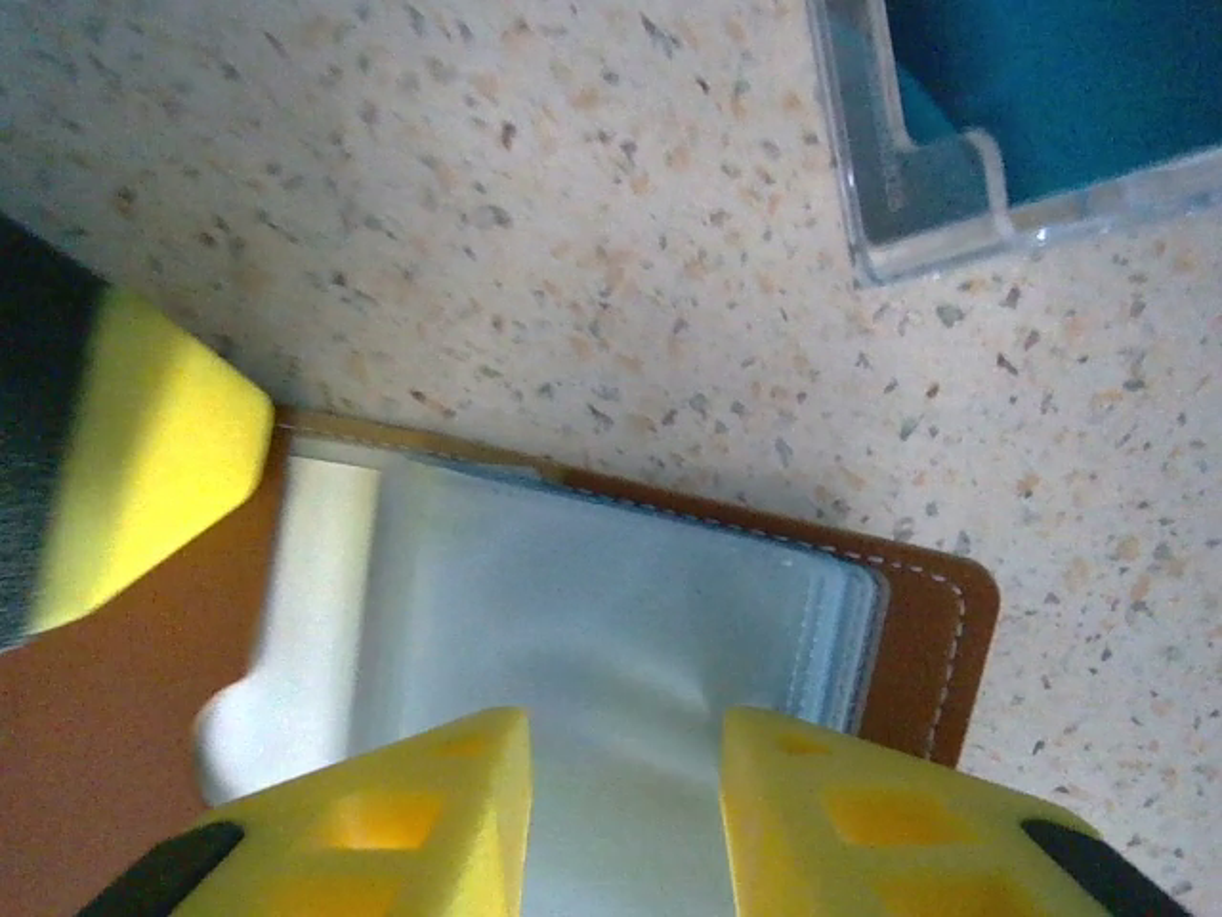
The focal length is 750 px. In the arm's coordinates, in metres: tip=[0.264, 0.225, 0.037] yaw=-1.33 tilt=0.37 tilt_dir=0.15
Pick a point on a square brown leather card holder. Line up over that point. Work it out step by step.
Square brown leather card holder: pixel (928, 642)
Spot straight below the gripper: (619, 673)
Error right in the picture ~ 0.049 m
Error up in the picture ~ 0.003 m
Picture right, in the arm's axes = (cos(yaw), sin(yaw)) = (cos(-1.33), sin(-1.33)) = (0.238, -0.971)
Picture up, in the arm's axes = (-sin(yaw), cos(yaw)) = (0.971, 0.238)
Move = error right * picture right + error up * picture up = 0.049 * (0.238, -0.971) + 0.003 * (0.971, 0.238) = (0.015, -0.047) m
Goal = tip + move = (0.264, 0.225) + (0.015, -0.047) = (0.279, 0.178) m
Length of the move = sqrt(0.015**2 + (-0.047)**2) = 0.049 m
Lined up before the move (within 0.02 m)? 0.049 >= 0.02, so no
